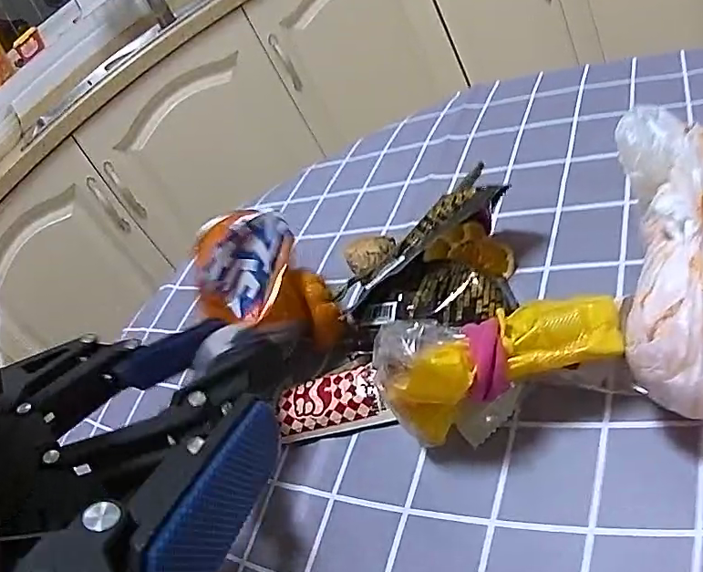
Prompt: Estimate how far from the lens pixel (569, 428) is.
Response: About 18.0 centimeters

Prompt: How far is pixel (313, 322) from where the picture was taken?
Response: About 25.7 centimeters

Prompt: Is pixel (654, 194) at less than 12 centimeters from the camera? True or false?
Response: False

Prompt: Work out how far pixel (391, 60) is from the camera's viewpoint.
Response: About 125.3 centimeters

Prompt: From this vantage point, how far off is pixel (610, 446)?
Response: About 16.7 centimeters

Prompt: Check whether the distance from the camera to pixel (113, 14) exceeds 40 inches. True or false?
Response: True

